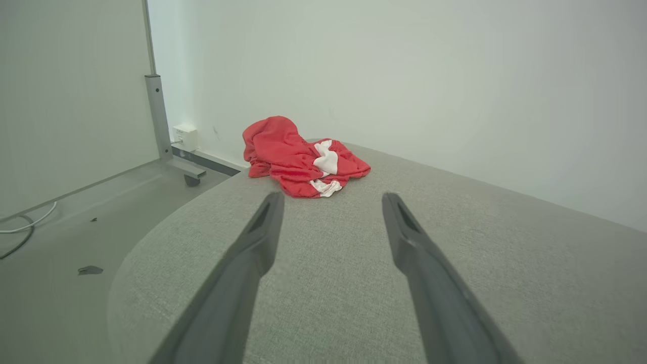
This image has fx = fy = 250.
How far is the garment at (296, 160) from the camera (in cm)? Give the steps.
Actual span ≈ 19.7 cm
Endpoints: (242, 136), (347, 183)
Span in pixels = sqrt((347 - 242)^2 + (183 - 136)^2) = 115 px
Distance from the camera = focal length * actual span / span in pixels = 250 * 19.7 / 115 = 42.8 cm
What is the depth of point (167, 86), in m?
0.860
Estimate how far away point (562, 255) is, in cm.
30.1
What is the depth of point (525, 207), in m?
0.401
